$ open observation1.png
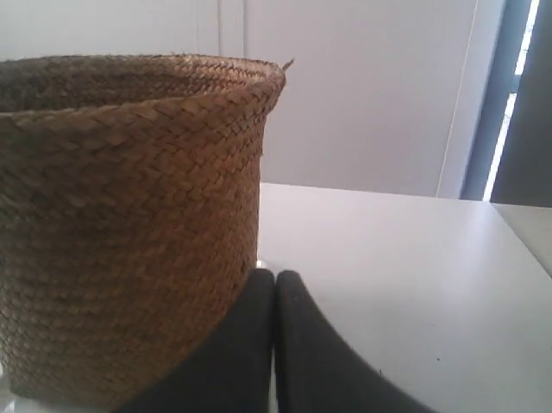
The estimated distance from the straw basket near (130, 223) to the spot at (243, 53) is 1017 millimetres.
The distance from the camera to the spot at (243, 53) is 1169 millimetres.
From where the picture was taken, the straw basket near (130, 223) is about 229 millimetres away.
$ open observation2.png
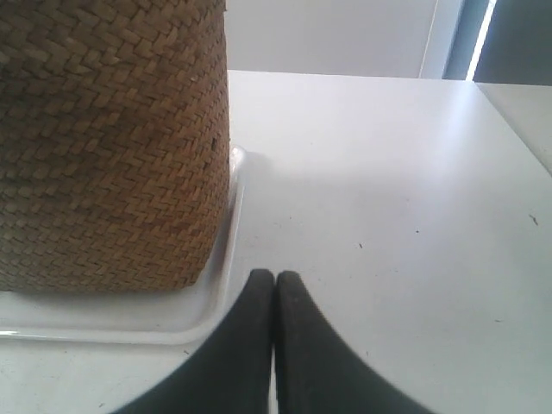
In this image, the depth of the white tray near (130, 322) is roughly 295 millimetres.
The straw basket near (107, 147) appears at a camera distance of 222 millimetres.
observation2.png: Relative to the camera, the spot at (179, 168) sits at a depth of 258 millimetres.
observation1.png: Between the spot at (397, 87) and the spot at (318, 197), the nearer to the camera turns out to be the spot at (318, 197).
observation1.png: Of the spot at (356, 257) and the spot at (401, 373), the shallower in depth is the spot at (401, 373).
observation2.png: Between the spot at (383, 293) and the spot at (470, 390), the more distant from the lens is the spot at (383, 293).
